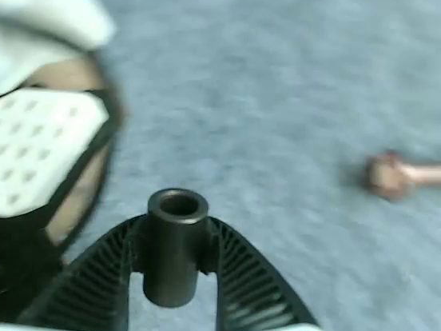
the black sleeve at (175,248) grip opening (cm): 2
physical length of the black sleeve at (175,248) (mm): 40
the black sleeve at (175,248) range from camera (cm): 11
